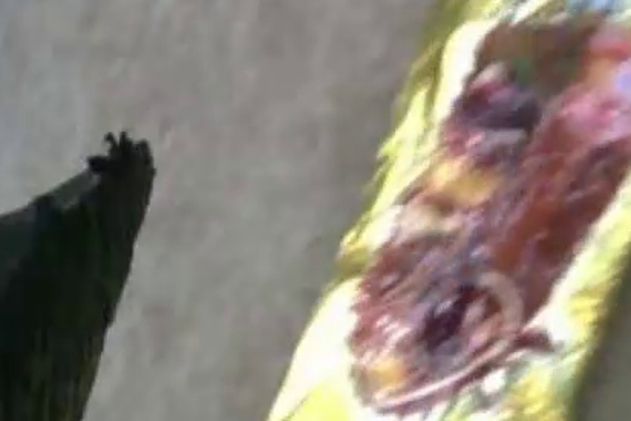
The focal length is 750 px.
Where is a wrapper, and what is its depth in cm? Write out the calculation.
Position in the image: (504, 231)
Endpoints: (368, 202), (614, 296)
Apparent size = √((614 − 368)² + (296 − 202)²) = 263 px
Physical size ≈ 7.0 cm
Distance from the camera = focal length × physical size / apparent size = 750 × 7.0 / 263 = 20.0 cm
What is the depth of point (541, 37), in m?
0.200
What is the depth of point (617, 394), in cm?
19.3
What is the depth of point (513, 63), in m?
0.202
